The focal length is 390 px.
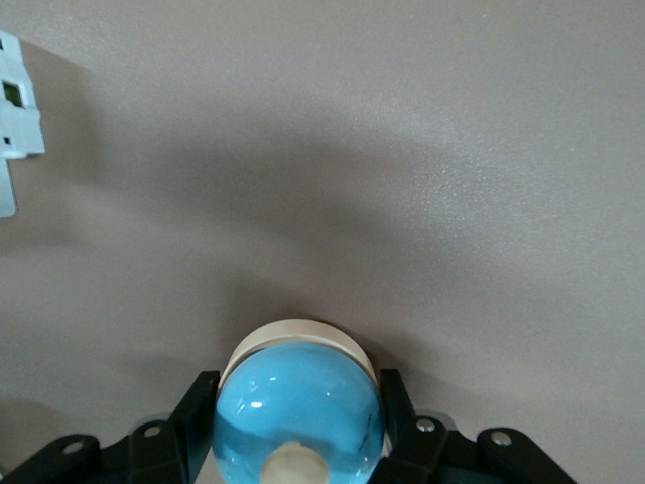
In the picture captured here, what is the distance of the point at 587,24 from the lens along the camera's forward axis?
12.9cm

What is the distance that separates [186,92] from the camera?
14.2cm

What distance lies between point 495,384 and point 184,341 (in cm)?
12.5

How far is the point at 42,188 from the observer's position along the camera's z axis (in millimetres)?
152

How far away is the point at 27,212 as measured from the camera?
15.4cm

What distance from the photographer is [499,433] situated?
10.4 centimetres

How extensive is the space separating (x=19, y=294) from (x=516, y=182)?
7.92 inches

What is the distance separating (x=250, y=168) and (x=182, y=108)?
33 mm

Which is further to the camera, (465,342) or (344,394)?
(465,342)

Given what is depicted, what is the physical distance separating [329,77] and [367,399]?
111mm

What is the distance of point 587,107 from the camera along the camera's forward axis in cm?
13.4

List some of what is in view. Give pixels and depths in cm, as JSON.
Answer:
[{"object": "blue bell", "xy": [298, 413], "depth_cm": 11.6}]

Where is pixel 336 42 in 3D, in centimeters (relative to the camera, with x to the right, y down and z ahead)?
(0.4, -7.0, 13.6)

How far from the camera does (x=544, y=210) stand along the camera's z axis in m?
0.140

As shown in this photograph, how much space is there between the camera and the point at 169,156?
147mm

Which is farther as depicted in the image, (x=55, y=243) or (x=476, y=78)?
(x=55, y=243)

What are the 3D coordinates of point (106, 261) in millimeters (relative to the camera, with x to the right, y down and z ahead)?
(-88, 7, 155)
